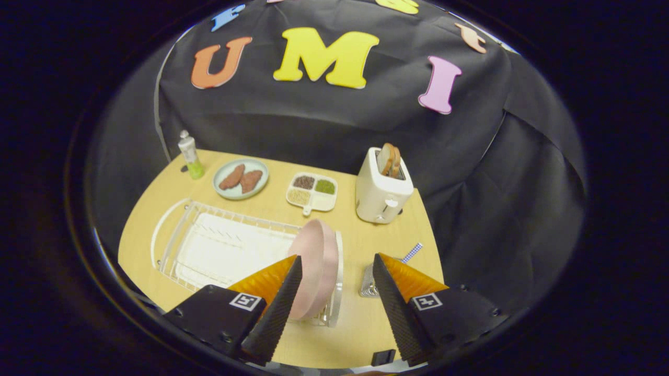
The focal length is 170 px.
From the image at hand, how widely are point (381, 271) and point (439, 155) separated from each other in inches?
29.13

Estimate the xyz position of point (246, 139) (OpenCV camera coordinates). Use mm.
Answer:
(-402, -265, 620)

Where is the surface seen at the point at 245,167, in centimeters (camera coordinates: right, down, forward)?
(-34.3, -10.6, 54.2)

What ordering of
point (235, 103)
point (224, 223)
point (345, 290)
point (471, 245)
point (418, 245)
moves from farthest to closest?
point (471, 245), point (235, 103), point (224, 223), point (345, 290), point (418, 245)

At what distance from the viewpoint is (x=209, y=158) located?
1.831 ft

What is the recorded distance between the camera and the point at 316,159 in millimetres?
702

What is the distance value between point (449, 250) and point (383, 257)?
0.87m

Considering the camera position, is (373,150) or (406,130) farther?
(406,130)

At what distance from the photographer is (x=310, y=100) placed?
1.686 feet

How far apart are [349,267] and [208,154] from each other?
0.78 m

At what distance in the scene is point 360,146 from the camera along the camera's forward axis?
0.65m

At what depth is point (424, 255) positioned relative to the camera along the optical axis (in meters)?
0.44

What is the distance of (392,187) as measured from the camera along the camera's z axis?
403 millimetres

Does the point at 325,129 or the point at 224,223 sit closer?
the point at 224,223

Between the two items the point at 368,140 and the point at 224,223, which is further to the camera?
the point at 368,140

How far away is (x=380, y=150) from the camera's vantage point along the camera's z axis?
0.51 meters

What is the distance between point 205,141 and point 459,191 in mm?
1369

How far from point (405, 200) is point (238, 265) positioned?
0.46 metres

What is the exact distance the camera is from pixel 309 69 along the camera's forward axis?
16.54 inches

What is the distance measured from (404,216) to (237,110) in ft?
2.61

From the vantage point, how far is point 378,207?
1.476 ft

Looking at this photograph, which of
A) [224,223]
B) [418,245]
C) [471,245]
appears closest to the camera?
[418,245]

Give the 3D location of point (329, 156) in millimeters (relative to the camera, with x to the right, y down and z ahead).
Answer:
(-43, -174, 689)
